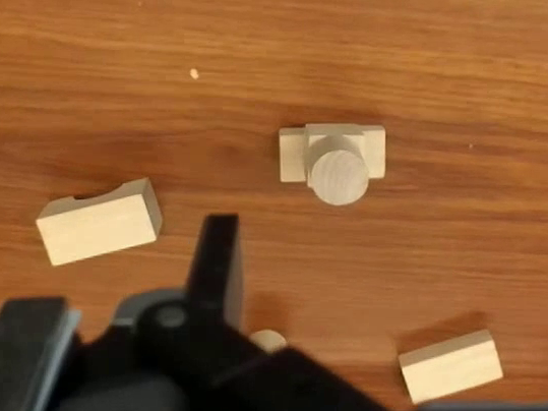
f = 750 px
### The cylindrical block at pixel (x=339, y=176) is the target. Which way does the arch block at pixel (x=100, y=223) have to move in the image to reach it, right or left? Format: JSON
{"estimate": "right"}

### Versus the cylindrical block at pixel (x=339, y=176), is the flat rectangular block at pixel (x=451, y=366) further right or further left in the image? Format: JSON
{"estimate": "right"}

### Hey, in this wrist-cam shot, is the cylindrical block at pixel (x=339, y=176) down or up from the flat rectangular block at pixel (x=451, y=366)? Format: JSON
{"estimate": "up"}

### Is the arch block at pixel (x=100, y=223) wider than 7 centimetres in width? Format: JSON
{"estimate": false}

### To reach the flat rectangular block at pixel (x=451, y=366), which vertical direction in the picture must the arch block at pixel (x=100, y=223) travel? Format: JSON
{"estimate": "down"}

